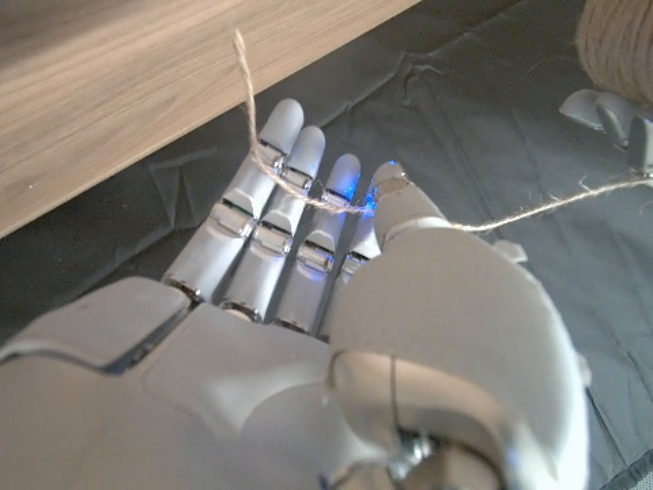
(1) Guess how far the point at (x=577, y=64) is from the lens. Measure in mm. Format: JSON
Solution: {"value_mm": 549}
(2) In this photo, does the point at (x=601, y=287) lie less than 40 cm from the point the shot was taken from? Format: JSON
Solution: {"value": false}
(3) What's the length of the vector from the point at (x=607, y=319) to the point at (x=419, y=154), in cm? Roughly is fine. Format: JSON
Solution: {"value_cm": 43}
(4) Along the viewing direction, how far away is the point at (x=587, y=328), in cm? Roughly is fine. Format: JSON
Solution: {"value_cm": 54}
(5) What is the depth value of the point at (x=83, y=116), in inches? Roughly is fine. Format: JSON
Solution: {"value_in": 10}
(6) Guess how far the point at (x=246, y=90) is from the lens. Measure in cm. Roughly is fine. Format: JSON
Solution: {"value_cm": 39}
